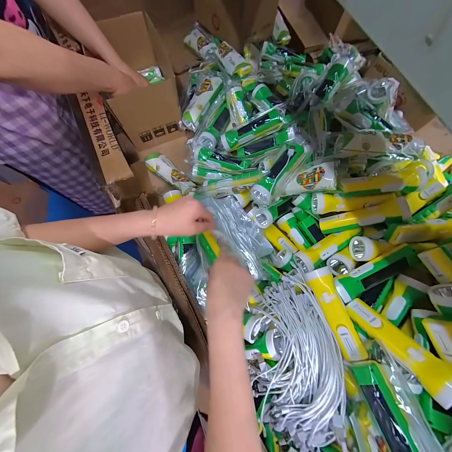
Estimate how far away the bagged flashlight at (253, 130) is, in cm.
56.3
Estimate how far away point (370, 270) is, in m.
0.392
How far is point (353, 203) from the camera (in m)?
0.434
